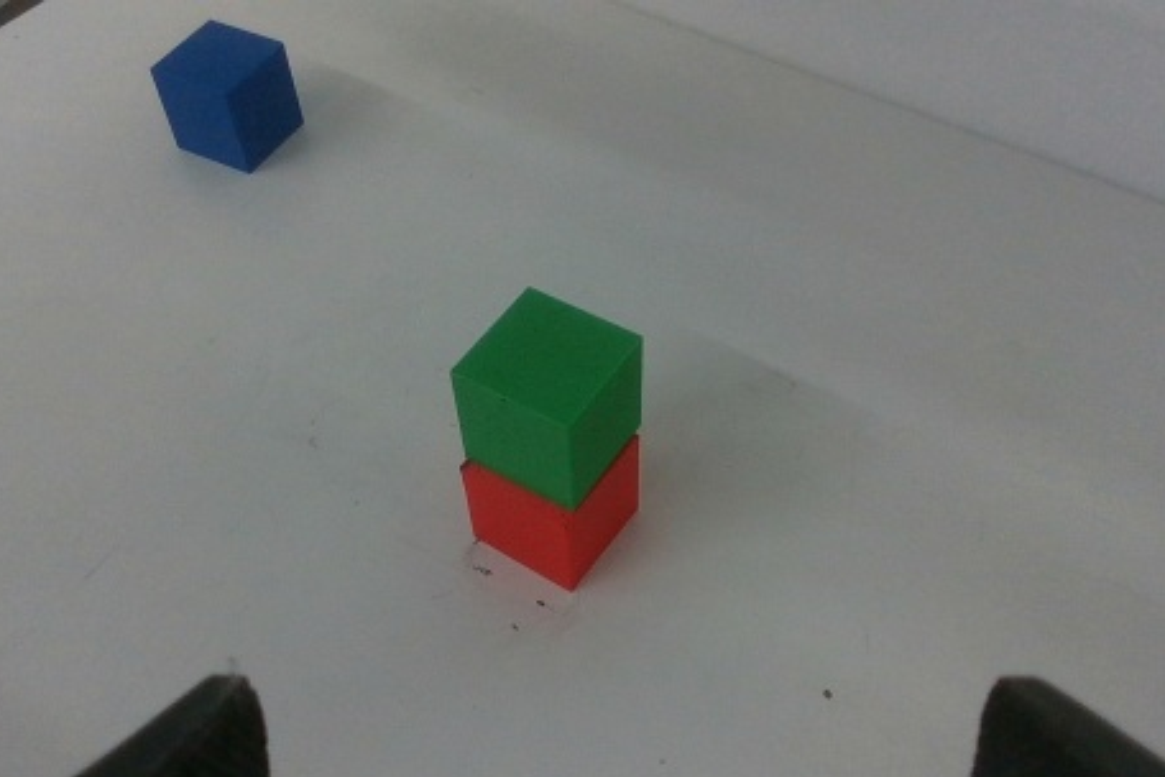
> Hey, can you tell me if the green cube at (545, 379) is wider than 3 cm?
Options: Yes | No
Yes
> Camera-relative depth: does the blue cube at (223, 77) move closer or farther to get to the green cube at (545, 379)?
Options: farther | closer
closer
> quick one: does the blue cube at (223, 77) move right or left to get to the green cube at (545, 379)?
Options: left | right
right
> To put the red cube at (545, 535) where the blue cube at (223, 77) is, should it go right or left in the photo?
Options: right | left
left
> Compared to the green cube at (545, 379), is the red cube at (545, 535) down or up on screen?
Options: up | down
down
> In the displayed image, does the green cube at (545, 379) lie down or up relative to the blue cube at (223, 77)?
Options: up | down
down
